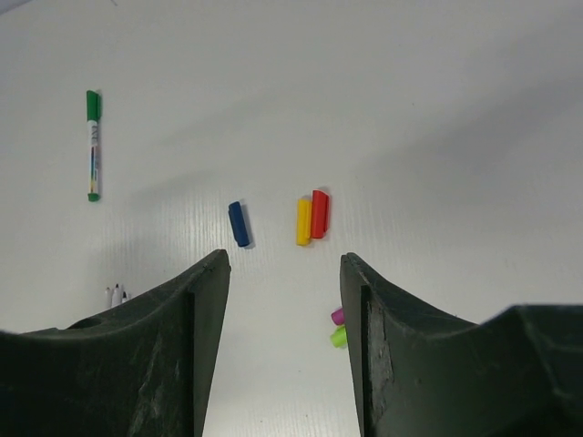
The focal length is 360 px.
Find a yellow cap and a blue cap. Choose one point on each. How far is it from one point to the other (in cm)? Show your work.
Yellow cap: pixel (304, 205), depth ≈ 31.4 cm
Blue cap: pixel (235, 211), depth ≈ 33.5 cm
Gap across the image ≈ 6.5 cm
Depth gap = 33.5 − 31.4 = 2.1 cm
Total distance = √(gap across the image² + depth gap²) = √(6.5² + 2.1²) = 6.8 cm
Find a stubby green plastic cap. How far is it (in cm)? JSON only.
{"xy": [94, 99], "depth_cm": 42.8}
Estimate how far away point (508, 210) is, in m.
0.272
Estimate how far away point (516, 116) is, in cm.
28.5
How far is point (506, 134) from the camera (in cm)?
28.4
